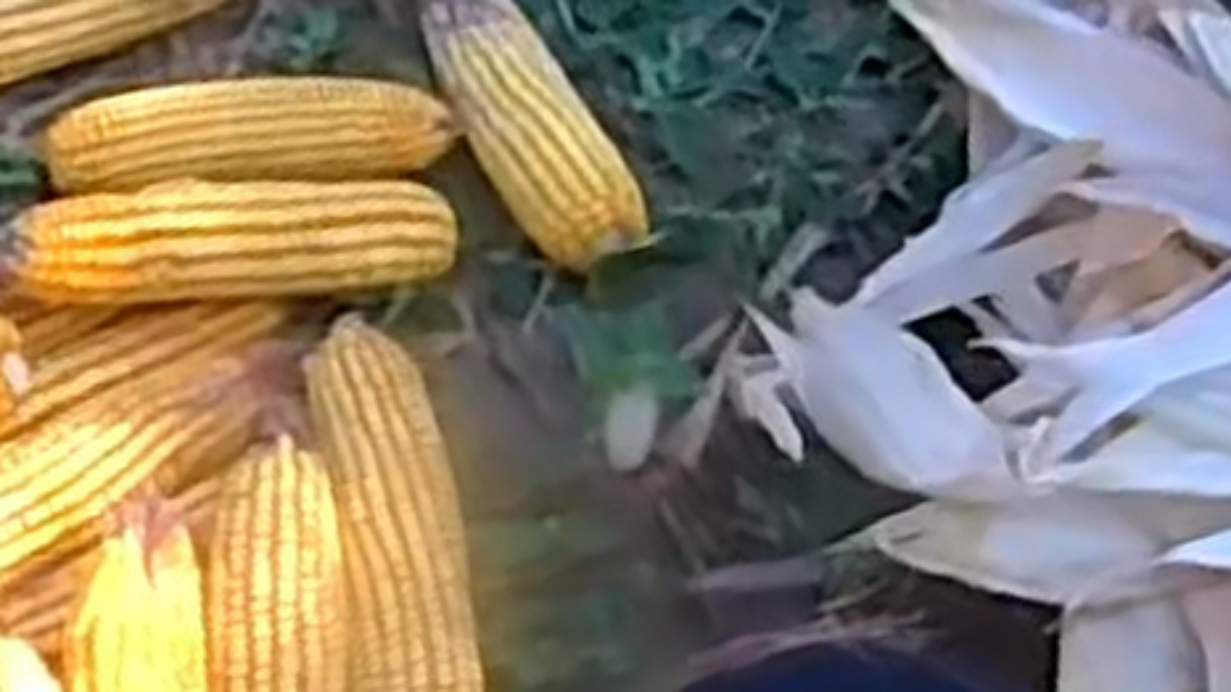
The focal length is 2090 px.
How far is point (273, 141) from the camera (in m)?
0.96
